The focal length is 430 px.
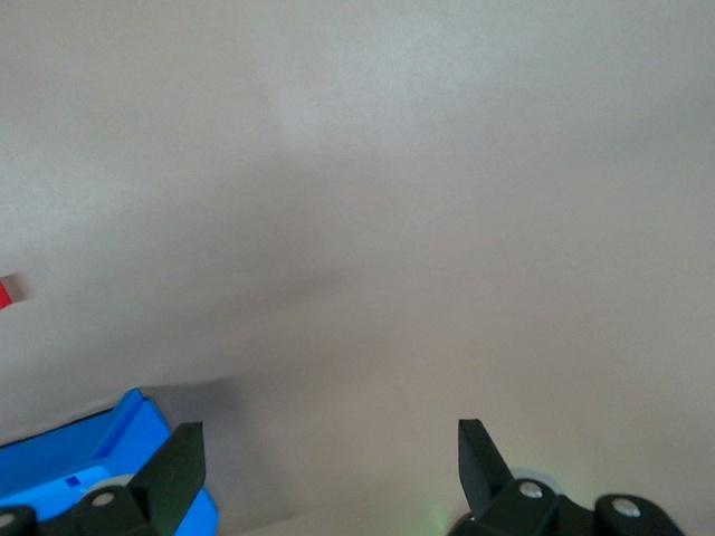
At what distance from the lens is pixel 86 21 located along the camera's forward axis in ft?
1.442

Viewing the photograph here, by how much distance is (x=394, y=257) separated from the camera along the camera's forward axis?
543mm

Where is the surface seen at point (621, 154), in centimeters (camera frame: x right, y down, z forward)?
(31.7, -14.0, 51.9)

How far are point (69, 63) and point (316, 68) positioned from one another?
259 mm

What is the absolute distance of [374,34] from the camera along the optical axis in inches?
18.16

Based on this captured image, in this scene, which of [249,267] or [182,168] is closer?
[182,168]

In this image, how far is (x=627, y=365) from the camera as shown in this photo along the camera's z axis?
61.7 centimetres

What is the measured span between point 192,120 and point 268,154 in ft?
0.294

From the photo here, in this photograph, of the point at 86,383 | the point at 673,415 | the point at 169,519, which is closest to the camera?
the point at 169,519

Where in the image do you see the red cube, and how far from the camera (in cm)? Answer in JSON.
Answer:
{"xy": [6, 294], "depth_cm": 52.3}

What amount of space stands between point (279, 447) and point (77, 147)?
0.465 meters

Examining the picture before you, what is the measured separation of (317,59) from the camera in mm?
466

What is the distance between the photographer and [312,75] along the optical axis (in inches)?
18.52

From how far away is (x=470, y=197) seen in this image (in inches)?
20.65

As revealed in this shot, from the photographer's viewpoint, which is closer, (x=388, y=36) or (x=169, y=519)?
(x=169, y=519)

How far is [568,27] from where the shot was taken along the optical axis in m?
0.470

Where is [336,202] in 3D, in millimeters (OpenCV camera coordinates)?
(-28, -80, 517)

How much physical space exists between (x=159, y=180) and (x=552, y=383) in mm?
587
